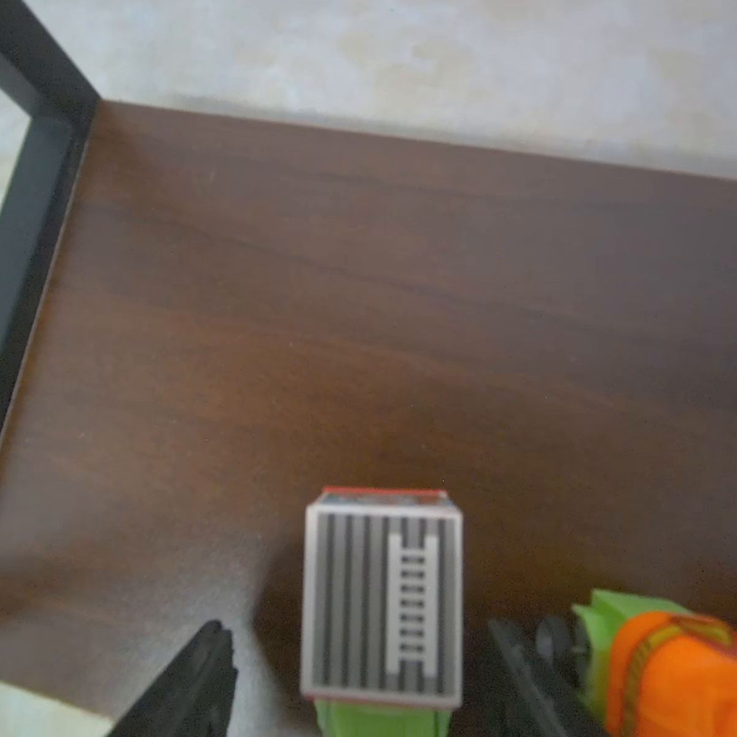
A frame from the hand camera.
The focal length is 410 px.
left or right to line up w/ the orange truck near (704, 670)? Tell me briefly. With respect to the fingers, the orange truck near (704, 670) is located on the right.
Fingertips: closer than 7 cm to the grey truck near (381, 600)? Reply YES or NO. YES
